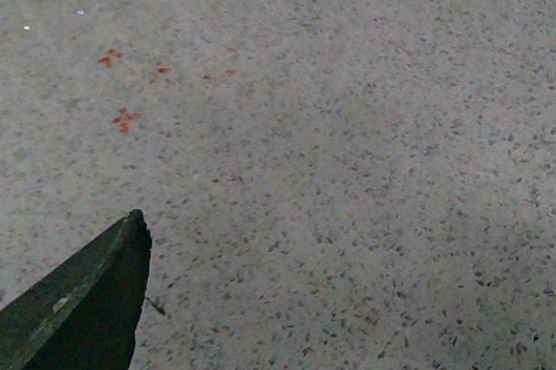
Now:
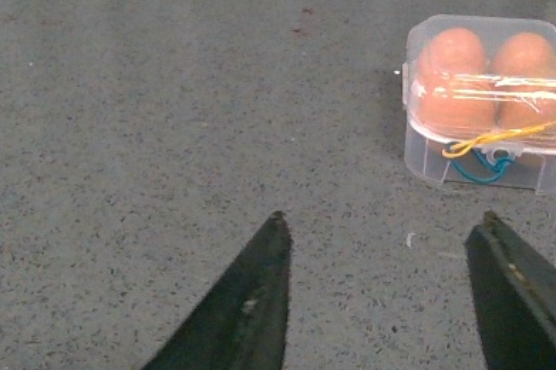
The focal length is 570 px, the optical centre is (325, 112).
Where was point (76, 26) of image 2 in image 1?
[257, 84]
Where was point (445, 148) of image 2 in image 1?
out of view
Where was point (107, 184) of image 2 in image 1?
out of view
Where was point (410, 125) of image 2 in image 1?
out of view
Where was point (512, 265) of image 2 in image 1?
on the gripper
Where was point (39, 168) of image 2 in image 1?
out of view
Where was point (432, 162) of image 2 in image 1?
out of view
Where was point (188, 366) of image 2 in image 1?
on the gripper
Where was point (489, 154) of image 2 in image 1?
out of view
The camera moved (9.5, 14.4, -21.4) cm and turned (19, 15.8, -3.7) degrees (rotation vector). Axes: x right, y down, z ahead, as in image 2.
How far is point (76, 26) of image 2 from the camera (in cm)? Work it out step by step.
In image 1: (257, 84)
Lens distortion: small
Without the rotation = (257, 84) rotated by (-19, -15.8, 3.7) degrees = (75, 273)
Shift in y = 273 - 26 = 247 px
Pixels from centre = 273 - 112 = 161 px
Depth = (focal length * move down - pixels from centre * move ahead) / shift = (570 * 14.4 - 161 * (-21.4)) / 247 = (8208 - (-3445.4)) / 247 = 11653.4 / 247 = 47.2 cm
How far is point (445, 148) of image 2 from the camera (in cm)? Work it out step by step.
In image 1: out of view, so can't triangulate
Depth by eye: about 30.5 cm
